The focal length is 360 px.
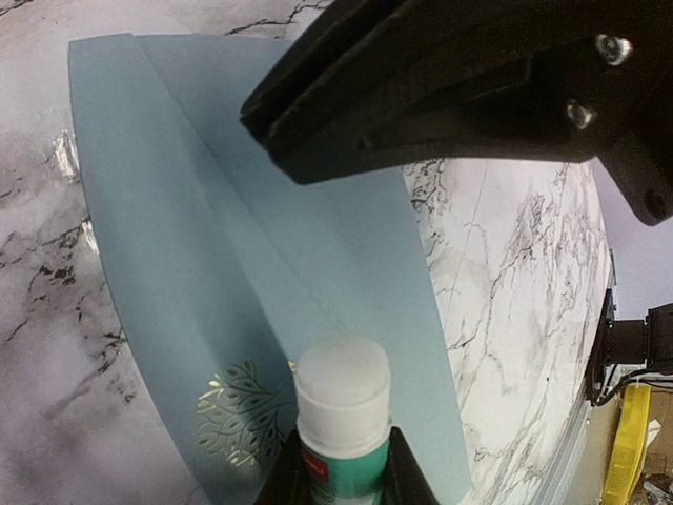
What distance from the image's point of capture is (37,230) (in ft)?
0.199

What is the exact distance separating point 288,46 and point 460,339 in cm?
14.2

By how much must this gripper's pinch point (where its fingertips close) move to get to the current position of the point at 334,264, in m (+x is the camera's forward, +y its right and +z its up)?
(0.021, -0.004, 0.052)

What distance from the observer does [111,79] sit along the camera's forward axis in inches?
2.85

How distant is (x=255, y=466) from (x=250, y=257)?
6.1 centimetres

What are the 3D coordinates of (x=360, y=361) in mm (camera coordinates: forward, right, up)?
(62, 3, -18)

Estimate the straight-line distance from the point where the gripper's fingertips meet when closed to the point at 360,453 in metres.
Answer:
0.037

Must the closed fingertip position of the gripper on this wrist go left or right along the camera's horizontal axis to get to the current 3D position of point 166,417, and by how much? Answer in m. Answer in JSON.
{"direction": "left", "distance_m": 0.045}

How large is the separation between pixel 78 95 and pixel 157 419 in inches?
3.34

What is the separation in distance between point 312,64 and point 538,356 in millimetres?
246

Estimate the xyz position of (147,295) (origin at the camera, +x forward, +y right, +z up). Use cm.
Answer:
(7.7, -4.7, -0.9)

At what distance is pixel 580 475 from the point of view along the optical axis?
34.0 cm

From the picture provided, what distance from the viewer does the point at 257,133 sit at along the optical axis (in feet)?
0.198

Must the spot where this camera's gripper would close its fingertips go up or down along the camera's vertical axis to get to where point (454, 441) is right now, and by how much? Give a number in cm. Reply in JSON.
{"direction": "down", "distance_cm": 3.4}

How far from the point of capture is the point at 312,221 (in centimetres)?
11.0

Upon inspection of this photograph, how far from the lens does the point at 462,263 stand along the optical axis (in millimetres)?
162

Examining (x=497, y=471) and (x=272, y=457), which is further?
(x=497, y=471)

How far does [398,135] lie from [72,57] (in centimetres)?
8.8

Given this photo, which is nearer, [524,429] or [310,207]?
[310,207]

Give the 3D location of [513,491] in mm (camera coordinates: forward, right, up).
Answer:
(194, 121, -164)

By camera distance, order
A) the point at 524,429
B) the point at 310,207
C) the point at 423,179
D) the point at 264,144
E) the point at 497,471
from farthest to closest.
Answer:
the point at 524,429 → the point at 497,471 → the point at 423,179 → the point at 310,207 → the point at 264,144

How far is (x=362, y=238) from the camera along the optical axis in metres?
0.123

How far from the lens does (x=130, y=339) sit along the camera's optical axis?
0.073m

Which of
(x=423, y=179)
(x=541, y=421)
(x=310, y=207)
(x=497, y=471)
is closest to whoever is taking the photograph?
(x=310, y=207)

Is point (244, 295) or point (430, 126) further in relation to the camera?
point (244, 295)

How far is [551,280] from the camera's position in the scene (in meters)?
0.250
